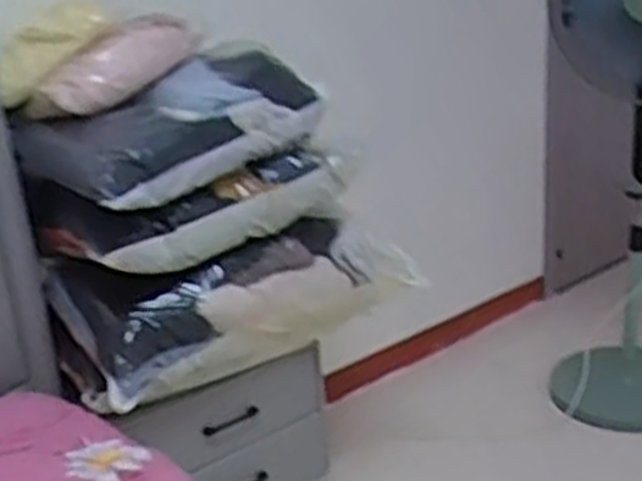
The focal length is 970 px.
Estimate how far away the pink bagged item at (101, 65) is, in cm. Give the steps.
Endpoints: (39, 119), (183, 19)
Real span ≈ 31.0 cm
Apparent span = √((183 − 39)² + (119 − 19)²) = 175 px
Depth = focal length × real span ÷ apparent span = 970 × 31.0 ÷ 175 = 171.8 cm
